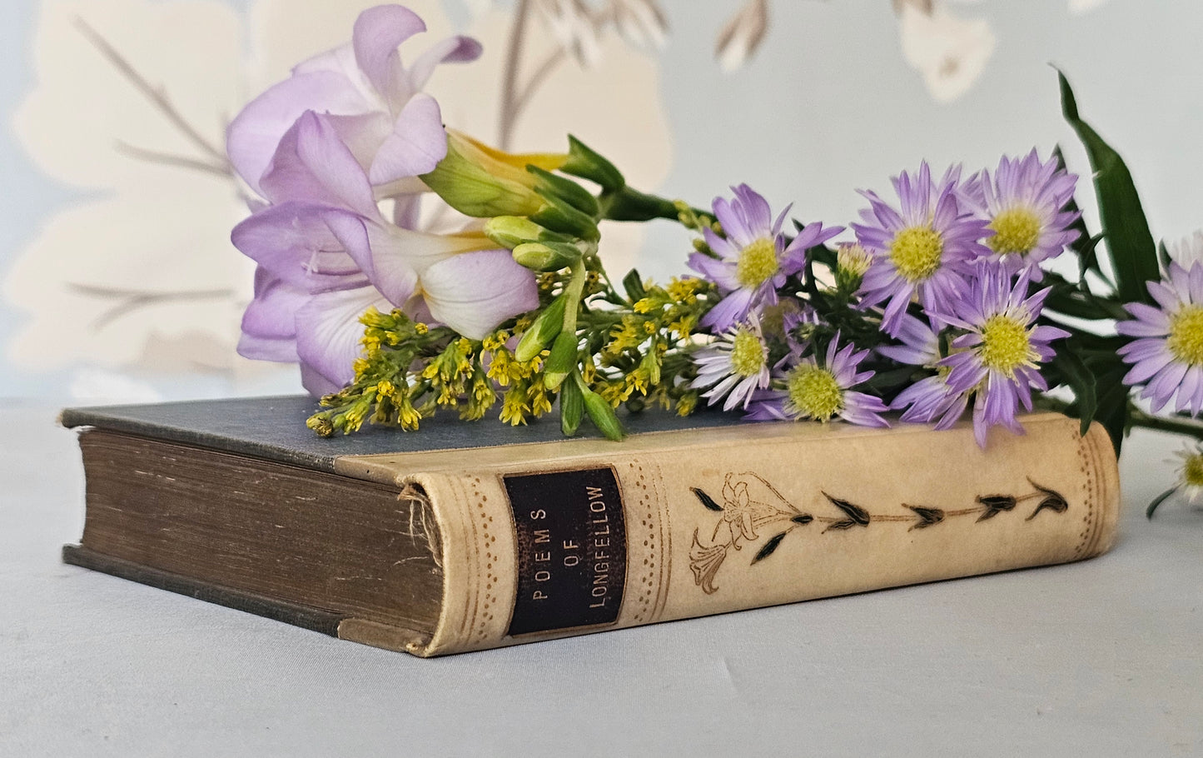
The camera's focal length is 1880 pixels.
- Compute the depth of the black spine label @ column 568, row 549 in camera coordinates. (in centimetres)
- approximately 31.4 centimetres
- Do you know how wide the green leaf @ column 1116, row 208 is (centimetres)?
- approximately 0.9 centimetres
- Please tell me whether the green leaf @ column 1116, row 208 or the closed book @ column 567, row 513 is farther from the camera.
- the green leaf
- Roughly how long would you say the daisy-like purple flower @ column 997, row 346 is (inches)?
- approximately 1.4 inches
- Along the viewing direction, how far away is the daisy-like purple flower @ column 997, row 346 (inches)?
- approximately 14.0 inches
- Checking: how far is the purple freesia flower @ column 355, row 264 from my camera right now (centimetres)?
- approximately 36.9 centimetres
